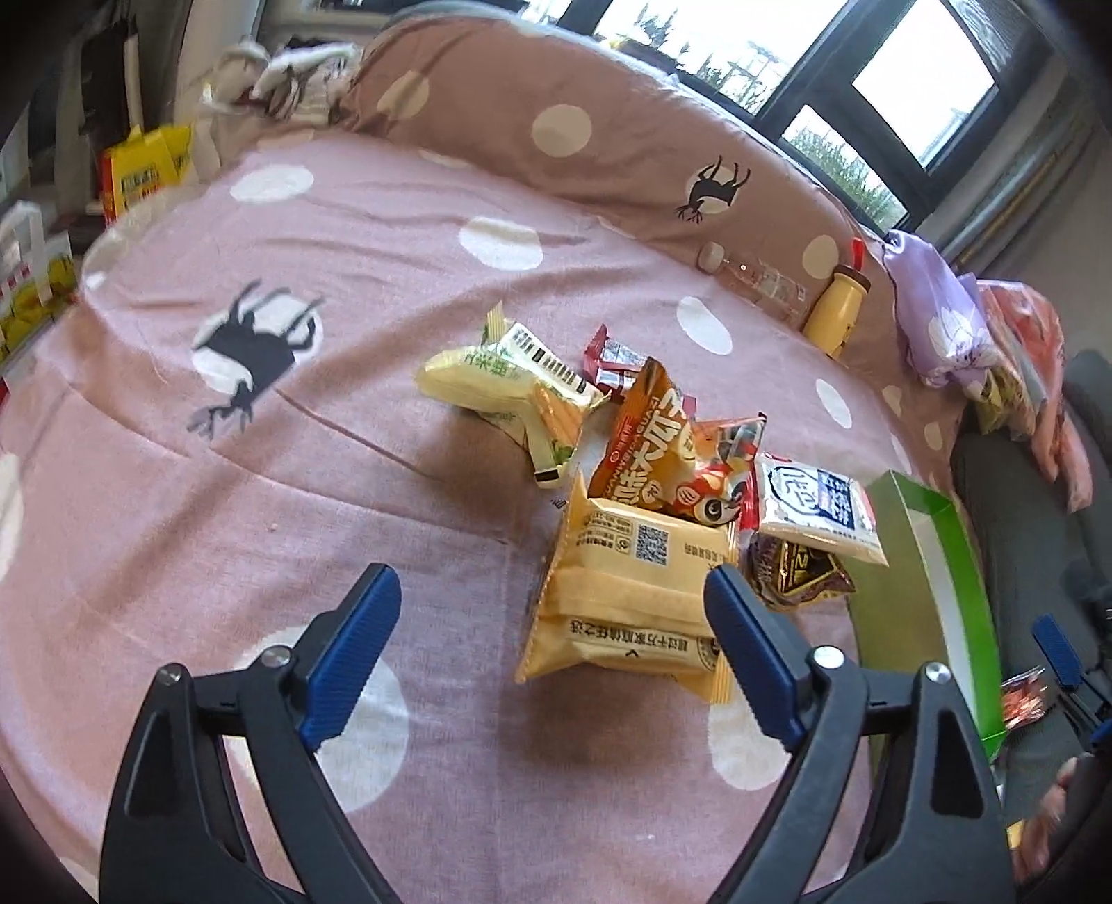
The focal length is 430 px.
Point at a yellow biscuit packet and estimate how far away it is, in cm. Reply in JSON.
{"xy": [507, 377], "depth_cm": 17.1}
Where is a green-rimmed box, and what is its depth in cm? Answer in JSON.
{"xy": [897, 616], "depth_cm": 20.0}
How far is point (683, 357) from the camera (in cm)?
31.1
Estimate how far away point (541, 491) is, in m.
0.197
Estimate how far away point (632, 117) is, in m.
0.371
